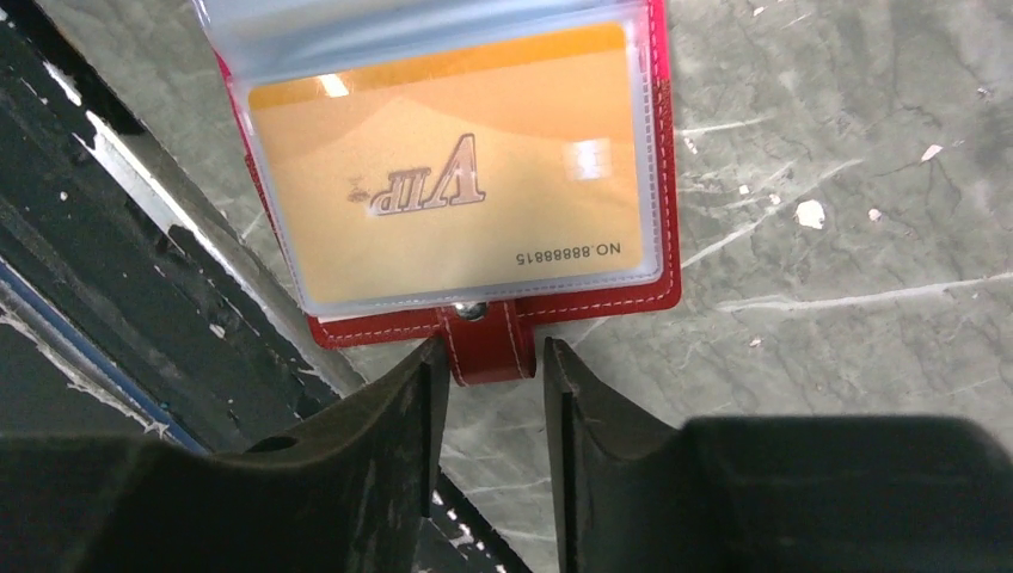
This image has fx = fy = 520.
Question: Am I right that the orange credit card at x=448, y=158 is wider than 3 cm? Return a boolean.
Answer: true

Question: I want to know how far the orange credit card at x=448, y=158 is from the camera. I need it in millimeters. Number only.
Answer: 115

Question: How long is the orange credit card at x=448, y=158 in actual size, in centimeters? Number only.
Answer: 8.4

